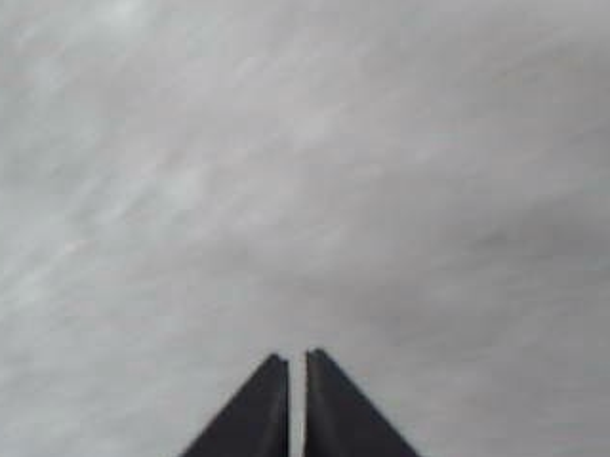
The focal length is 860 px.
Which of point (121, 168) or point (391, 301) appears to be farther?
point (121, 168)

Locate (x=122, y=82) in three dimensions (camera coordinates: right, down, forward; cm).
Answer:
(-7.1, -5.7, 33.3)

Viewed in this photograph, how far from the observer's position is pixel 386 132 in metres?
0.31

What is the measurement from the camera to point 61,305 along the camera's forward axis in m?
0.31

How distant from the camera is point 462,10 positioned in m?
0.32

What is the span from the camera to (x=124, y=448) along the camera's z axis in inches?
11.47

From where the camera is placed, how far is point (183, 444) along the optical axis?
28.9 cm

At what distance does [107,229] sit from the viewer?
0.32 m

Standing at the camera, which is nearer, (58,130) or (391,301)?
(391,301)

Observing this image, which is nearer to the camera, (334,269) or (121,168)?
(334,269)

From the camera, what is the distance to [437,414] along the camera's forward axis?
0.926 ft

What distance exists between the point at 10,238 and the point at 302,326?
0.11m

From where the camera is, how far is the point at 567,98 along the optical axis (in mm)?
309

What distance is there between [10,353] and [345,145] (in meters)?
0.14

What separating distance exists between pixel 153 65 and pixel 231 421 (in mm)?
251

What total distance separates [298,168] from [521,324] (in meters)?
0.10

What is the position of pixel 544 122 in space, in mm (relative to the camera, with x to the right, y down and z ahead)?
(85, -38, 307)

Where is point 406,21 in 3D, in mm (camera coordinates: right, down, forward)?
(39, -79, 326)

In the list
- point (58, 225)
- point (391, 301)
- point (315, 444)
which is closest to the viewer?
point (315, 444)

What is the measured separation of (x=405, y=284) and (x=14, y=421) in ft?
0.46

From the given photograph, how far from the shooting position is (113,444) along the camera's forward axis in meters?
0.29

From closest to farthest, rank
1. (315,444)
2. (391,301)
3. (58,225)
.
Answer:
(315,444), (391,301), (58,225)
